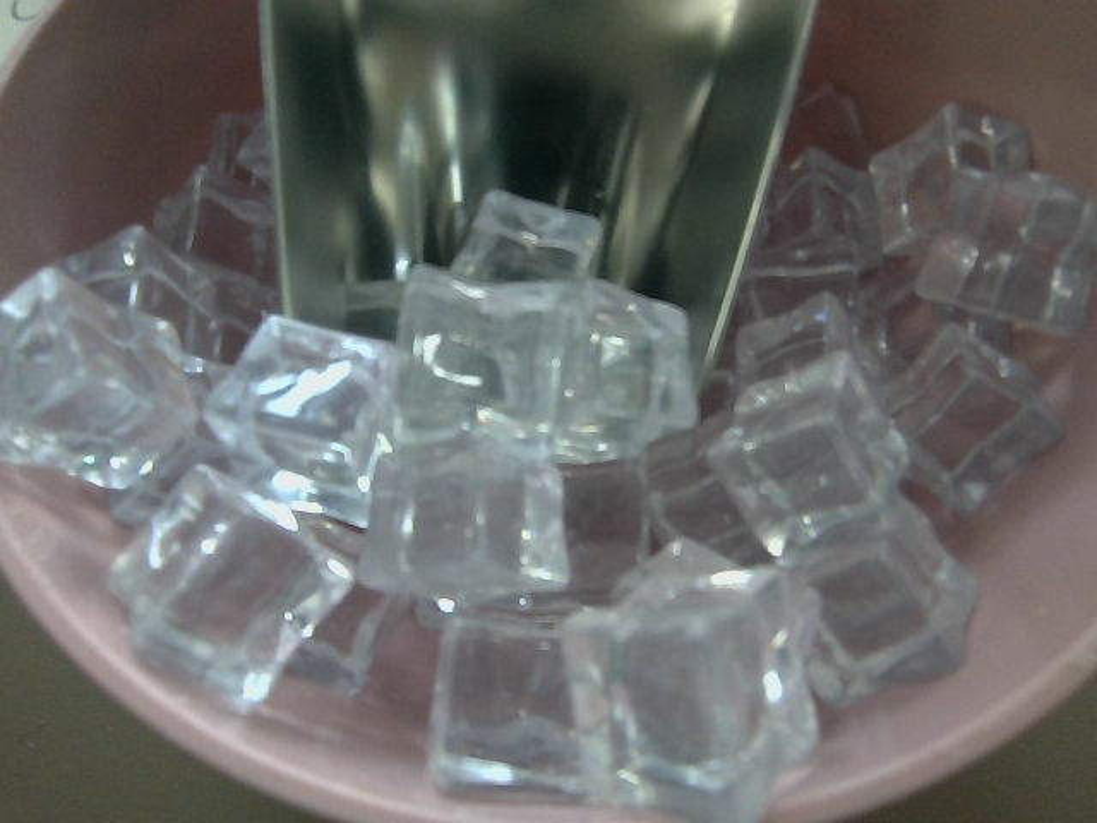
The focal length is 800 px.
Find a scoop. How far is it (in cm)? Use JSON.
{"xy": [629, 112], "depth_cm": 13.9}
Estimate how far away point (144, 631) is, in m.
0.100
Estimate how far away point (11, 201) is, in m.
0.142
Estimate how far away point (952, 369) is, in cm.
13.7
